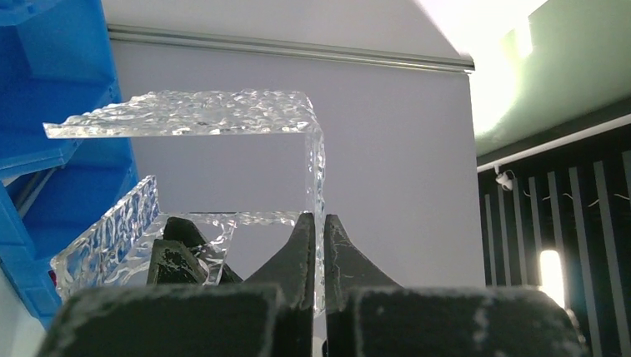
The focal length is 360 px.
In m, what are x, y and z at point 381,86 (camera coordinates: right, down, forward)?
(0.179, -0.248, 0.966)

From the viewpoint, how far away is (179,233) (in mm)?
197

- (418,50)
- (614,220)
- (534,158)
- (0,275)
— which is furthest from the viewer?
(534,158)

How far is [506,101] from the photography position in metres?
1.893

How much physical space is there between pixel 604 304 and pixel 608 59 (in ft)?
5.612

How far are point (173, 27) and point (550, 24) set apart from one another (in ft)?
4.117

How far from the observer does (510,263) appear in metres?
2.854

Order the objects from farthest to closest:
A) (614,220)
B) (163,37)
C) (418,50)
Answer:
(614,220) → (418,50) → (163,37)

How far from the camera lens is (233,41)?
35.05 inches

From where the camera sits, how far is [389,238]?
894 mm

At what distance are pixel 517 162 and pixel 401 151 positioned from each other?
7.266 feet

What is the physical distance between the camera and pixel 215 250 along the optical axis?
0.669 ft

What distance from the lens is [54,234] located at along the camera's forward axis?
0.499m

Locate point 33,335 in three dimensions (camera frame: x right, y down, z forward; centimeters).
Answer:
(-43.0, 24.1, 55.7)

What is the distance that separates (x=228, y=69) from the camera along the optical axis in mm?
900

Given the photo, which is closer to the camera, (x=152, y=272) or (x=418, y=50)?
(x=152, y=272)

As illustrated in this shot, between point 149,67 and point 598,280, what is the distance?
9.350 ft

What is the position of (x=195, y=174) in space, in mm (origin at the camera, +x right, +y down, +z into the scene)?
(-278, -10, 843)

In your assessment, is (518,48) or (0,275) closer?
(0,275)

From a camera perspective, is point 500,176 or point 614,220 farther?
point 500,176

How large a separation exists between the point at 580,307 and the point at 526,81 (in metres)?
1.724

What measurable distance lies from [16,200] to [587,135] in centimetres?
255.1

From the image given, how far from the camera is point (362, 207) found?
0.896m
